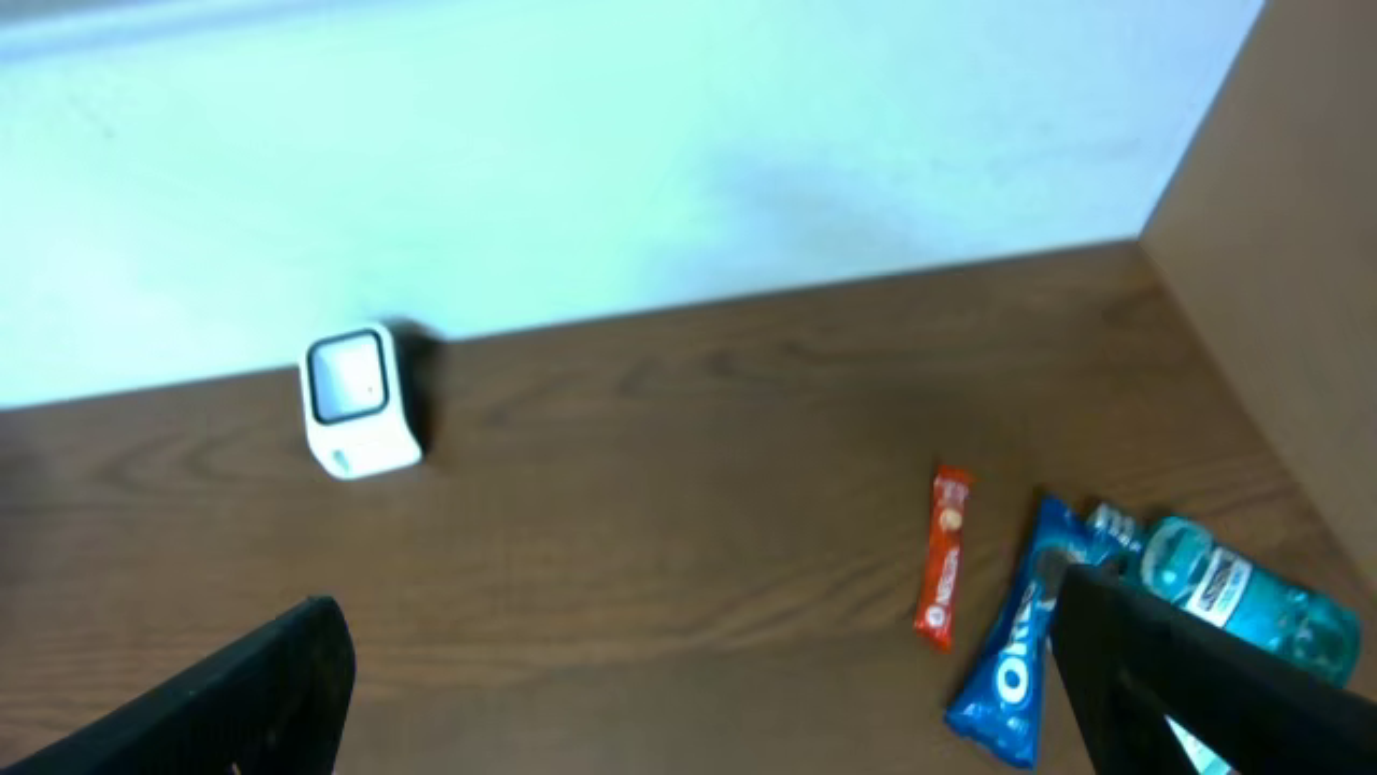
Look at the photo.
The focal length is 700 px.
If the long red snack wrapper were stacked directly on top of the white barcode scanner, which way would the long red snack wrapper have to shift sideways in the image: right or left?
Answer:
left
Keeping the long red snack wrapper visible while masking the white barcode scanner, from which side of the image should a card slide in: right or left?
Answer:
left
